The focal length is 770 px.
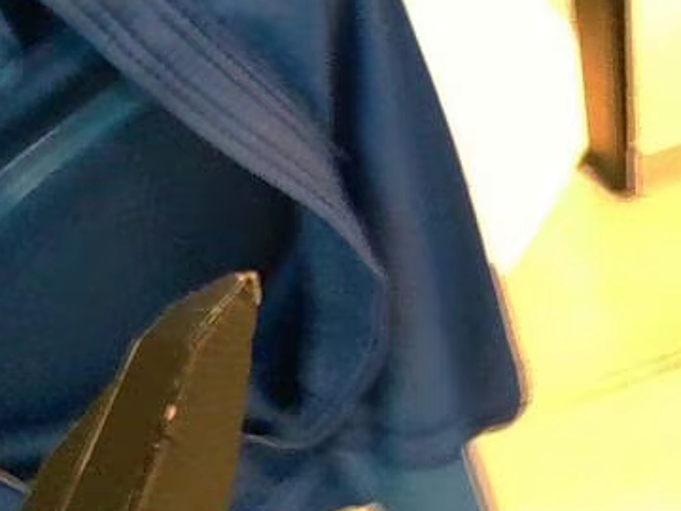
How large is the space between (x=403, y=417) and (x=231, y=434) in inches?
9.03

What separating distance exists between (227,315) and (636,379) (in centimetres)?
93.6

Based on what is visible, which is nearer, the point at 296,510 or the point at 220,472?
the point at 220,472

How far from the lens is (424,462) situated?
1.094ft

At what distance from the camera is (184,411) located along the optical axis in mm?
83

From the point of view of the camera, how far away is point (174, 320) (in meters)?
0.095

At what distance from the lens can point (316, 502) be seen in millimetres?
356

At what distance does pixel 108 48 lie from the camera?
0.689ft

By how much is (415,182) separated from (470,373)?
0.103m

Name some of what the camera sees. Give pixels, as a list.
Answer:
- garment (135, 241)

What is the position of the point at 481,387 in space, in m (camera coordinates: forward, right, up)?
(0.338, 0.063, -0.058)

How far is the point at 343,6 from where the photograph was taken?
23.9 centimetres

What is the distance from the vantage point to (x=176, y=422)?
0.081 metres

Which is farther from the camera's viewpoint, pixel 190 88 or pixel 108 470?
pixel 190 88

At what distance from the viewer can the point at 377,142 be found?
259 mm

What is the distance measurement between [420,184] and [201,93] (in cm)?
9.0

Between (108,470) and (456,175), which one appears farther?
(456,175)

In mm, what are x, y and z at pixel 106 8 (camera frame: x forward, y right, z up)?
(210, -64, 68)
